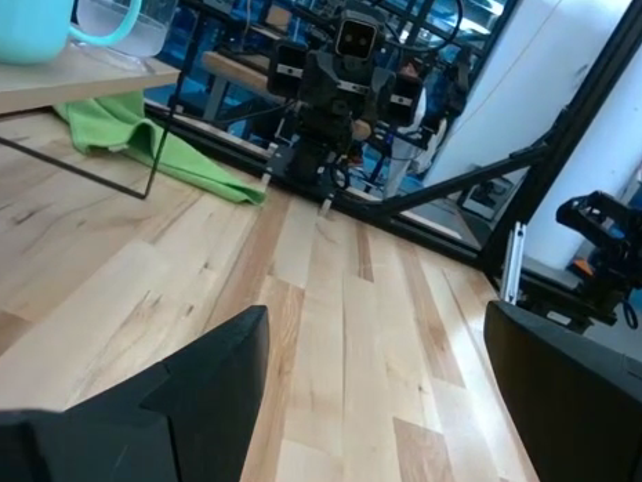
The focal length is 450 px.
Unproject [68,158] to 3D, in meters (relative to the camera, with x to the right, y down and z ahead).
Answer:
(-0.295, -0.097, 0.529)

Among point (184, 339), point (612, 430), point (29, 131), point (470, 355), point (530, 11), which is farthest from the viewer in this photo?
point (530, 11)

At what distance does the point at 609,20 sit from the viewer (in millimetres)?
4598

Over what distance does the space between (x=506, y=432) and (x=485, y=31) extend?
5337mm

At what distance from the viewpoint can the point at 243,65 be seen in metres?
2.07

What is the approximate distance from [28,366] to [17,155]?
31.4 centimetres

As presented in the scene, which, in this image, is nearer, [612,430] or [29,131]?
[612,430]

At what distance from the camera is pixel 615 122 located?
4488mm

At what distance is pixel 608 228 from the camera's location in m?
0.87

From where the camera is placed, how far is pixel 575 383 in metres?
0.07

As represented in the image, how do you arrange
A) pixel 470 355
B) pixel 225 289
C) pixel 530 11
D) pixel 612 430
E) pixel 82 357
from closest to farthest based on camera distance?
1. pixel 612 430
2. pixel 82 357
3. pixel 225 289
4. pixel 470 355
5. pixel 530 11

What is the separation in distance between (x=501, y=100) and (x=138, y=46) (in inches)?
210.27

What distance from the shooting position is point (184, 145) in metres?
0.66

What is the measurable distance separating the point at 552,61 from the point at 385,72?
5.24m

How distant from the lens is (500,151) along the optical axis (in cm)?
529.3

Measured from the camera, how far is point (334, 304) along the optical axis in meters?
0.48

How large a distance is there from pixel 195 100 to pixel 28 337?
2769 mm

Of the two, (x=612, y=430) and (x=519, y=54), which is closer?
(x=612, y=430)

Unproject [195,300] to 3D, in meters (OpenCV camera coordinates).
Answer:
(-0.108, 0.051, 0.389)

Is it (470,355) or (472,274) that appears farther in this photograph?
(472,274)

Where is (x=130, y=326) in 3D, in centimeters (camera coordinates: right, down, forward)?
(-13.9, 6.2, 32.9)

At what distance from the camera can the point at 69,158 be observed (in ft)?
1.74

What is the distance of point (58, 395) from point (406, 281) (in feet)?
1.50
